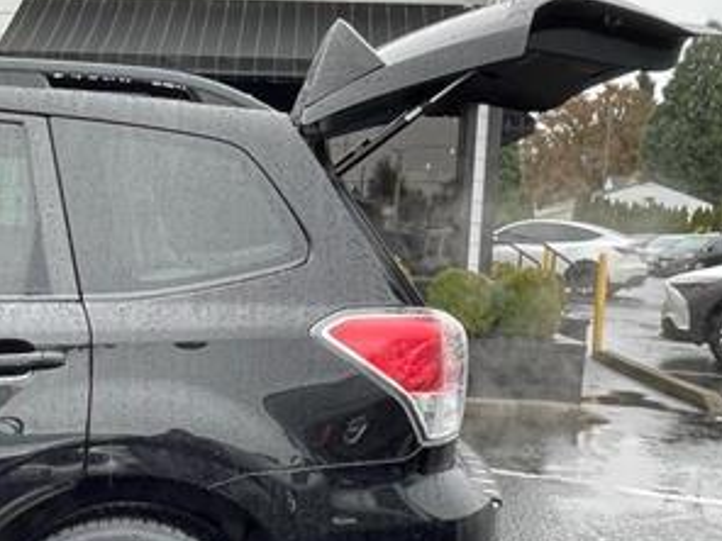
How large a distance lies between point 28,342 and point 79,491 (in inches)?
15.5

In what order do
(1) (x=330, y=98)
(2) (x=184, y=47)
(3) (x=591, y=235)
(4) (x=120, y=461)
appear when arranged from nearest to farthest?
(4) (x=120, y=461) → (1) (x=330, y=98) → (2) (x=184, y=47) → (3) (x=591, y=235)

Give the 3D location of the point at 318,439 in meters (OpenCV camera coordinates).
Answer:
(-0.11, 0.43, 2.85)

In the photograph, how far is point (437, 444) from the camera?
9.88 ft

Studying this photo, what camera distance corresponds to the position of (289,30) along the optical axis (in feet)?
35.8

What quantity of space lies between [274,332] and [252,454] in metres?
0.31

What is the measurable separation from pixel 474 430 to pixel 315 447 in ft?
18.6

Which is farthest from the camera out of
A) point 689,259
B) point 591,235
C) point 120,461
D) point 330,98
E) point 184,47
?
point 689,259

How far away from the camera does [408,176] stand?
11.4 m

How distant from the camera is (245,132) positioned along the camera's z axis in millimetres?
3098

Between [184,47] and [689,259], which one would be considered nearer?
[184,47]

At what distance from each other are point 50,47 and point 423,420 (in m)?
8.56

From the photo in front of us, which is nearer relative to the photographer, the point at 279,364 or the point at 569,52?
the point at 279,364

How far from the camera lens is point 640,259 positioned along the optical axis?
29.9m

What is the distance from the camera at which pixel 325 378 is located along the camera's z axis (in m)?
2.87

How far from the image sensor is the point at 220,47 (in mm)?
10510

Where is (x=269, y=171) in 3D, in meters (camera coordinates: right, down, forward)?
(-0.25, -0.26, 3.06)

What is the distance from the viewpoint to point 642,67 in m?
3.69

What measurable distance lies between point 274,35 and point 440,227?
2475mm

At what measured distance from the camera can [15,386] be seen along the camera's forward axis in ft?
9.01

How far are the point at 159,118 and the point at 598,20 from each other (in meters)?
1.30

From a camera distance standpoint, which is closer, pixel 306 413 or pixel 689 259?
pixel 306 413

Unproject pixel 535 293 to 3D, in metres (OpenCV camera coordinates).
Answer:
(1.44, 0.20, 9.66)
